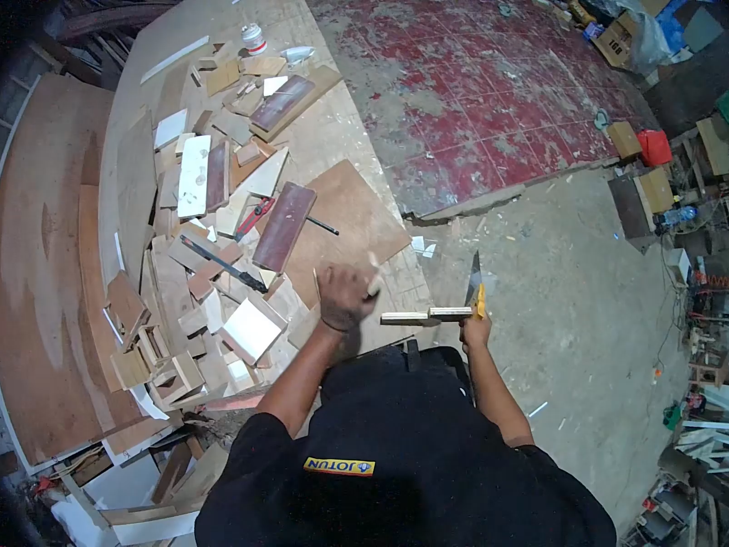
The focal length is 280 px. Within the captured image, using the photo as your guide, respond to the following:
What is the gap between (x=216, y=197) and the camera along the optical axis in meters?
0.712

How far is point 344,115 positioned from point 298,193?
28.8 centimetres

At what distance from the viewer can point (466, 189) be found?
1.309 meters

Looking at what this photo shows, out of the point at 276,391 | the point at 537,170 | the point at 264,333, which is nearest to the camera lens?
the point at 276,391

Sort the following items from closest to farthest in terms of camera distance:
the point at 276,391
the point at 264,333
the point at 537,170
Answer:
the point at 276,391, the point at 264,333, the point at 537,170

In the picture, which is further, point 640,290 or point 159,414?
point 640,290

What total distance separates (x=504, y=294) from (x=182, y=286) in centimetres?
148.8

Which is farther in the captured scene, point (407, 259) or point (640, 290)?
point (640, 290)

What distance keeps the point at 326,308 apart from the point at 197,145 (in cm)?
72.7

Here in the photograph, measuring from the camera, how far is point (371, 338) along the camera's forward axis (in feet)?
2.342

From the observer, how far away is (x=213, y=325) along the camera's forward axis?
27.81 inches

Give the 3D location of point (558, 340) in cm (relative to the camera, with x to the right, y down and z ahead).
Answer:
(118.3, 40.9, 138.7)

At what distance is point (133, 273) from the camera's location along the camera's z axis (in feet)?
2.250

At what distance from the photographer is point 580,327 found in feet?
4.594

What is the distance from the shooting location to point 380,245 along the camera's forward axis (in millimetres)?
716

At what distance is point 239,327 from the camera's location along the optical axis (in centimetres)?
68.5

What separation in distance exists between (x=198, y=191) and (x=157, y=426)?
1403mm

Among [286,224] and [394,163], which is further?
[394,163]

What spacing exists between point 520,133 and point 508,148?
0.544ft

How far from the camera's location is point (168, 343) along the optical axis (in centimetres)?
68.0

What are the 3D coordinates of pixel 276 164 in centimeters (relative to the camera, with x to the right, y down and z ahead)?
(-25.5, -31.3, 73.4)

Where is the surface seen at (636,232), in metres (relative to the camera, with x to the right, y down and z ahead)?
(2.061, -0.343, 1.359)

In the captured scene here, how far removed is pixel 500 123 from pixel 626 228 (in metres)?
1.271
